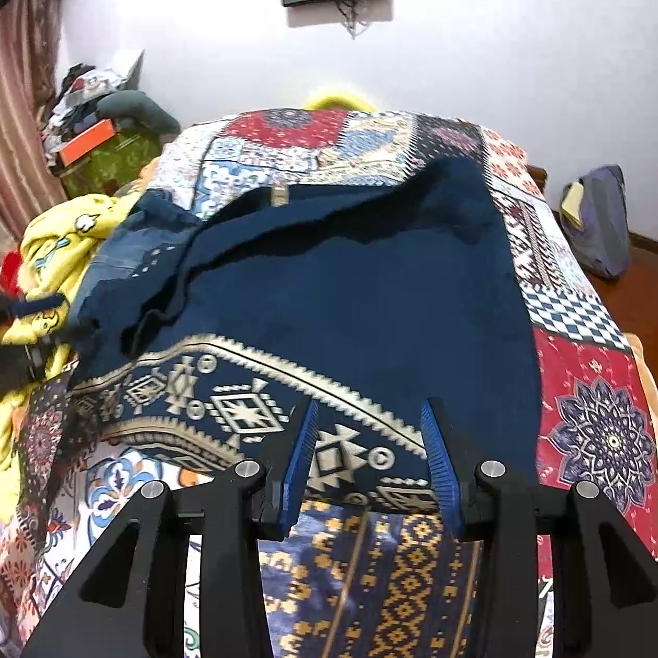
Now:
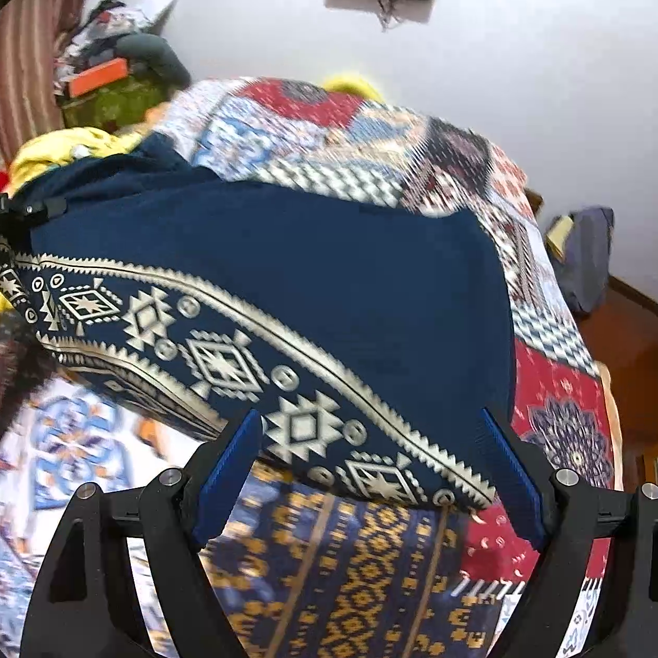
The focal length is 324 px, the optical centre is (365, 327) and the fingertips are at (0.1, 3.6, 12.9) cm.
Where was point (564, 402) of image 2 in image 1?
[594, 384]
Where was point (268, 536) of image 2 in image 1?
[310, 562]
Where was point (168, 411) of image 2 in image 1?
[211, 465]
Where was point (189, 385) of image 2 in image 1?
[224, 440]
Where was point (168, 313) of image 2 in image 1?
[193, 375]
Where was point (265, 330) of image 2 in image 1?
[280, 373]
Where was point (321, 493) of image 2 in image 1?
[357, 516]
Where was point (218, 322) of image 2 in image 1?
[236, 373]
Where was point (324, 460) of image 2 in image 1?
[355, 486]
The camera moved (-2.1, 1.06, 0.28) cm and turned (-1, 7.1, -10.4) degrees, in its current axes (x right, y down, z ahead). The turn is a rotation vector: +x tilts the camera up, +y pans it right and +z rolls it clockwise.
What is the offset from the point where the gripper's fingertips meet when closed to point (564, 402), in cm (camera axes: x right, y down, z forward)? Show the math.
Match in image 1: (594, 384)
Lens distortion: too large to triangulate
Depth ≈ 24.0 cm
Right of the camera ≈ 17.4 cm
Down from the camera ≈ 6.5 cm
From the fingertips = (right, down, depth) - fingertips = (17.4, 6.5, 24.0) - (0.1, 3.6, 12.9) = (17.3, 2.9, 11.1) cm
Is that point where the fingertips would close? no
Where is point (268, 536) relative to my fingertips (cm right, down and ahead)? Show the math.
Match in image 1: (310, 562)
Lens distortion: too large to triangulate
Depth ≈ 14.0 cm
Right of the camera ≈ -5.2 cm
Down from the camera ≈ 11.1 cm
From the fingertips = (right, down, depth) - fingertips = (-5.2, 11.1, 14.0) - (0.1, 3.6, 12.9) = (-5.3, 7.5, 1.1) cm
Is that point where the fingertips would close? no
